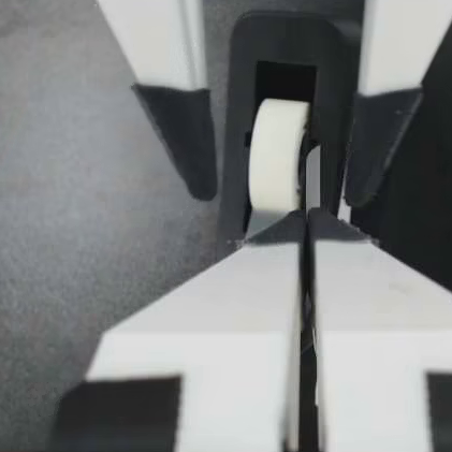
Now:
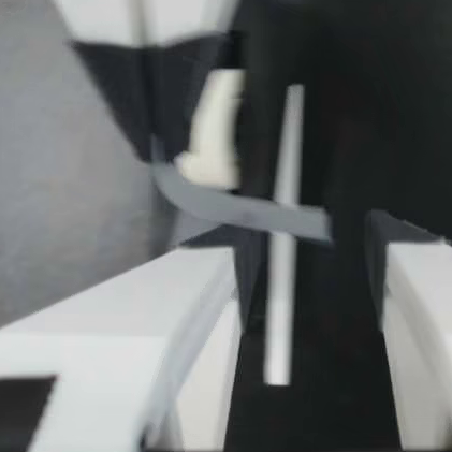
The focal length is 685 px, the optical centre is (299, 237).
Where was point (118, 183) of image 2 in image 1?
[173, 201]
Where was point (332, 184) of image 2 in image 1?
[382, 214]
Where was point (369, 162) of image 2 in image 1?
[420, 196]
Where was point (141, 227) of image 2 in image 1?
[192, 245]
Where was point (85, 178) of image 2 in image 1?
[140, 195]
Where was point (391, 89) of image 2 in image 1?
[444, 126]
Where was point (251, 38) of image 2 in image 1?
[318, 72]
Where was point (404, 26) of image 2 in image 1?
out of view
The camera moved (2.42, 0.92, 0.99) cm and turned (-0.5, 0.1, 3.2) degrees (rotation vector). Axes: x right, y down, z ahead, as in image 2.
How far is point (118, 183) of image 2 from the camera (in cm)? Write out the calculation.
Match in image 1: (173, 201)
Lens distortion: small
With the camera's turn undone = (173, 201) rotated by (0.5, -0.1, -3.2) degrees = (170, 202)
Shift in x = 170 − 118 = 52 px
Pixels from centre = 170 − 299 = -129 px
Depth = (focal length × move right − pixels from centre × move ahead) ÷ shift = (685 × 2.42 − (-129) × 0.99) ÷ 52 = (1657.7 − (-127.71)) ÷ 52 = 1785.41 ÷ 52 = 34.3 cm
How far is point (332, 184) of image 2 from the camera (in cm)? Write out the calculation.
Match in image 1: (382, 214)
Lens distortion: small
With the camera's turn undone = (382, 214) rotated by (0.5, -0.1, -3.2) degrees = (379, 203)
Shift in x = 379 − 332 = 47 px
Pixels from centre = 379 − 299 = 80 px
Depth = (focal length × move right − pixels from centre × move ahead) ÷ shift = (685 × 2.42 − 80 × 0.99) ÷ 47 = (1657.7 − 79.2) ÷ 47 = 1578.5 ÷ 47 = 33.6 cm
